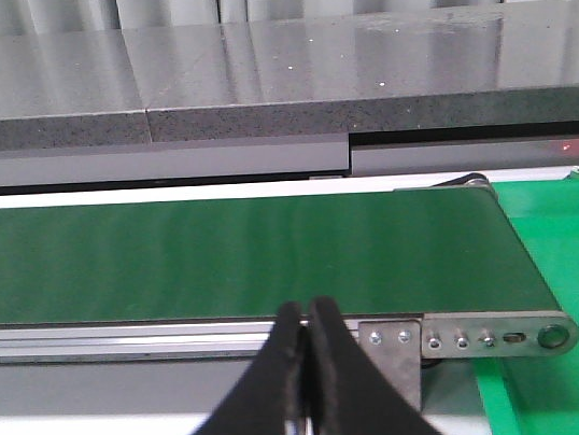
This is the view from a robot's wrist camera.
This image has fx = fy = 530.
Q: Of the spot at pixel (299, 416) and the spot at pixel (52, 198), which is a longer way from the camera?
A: the spot at pixel (52, 198)
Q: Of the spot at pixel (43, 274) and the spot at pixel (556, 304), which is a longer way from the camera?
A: the spot at pixel (43, 274)
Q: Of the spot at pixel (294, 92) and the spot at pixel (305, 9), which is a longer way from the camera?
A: the spot at pixel (305, 9)
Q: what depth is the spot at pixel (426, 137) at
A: 0.600 m
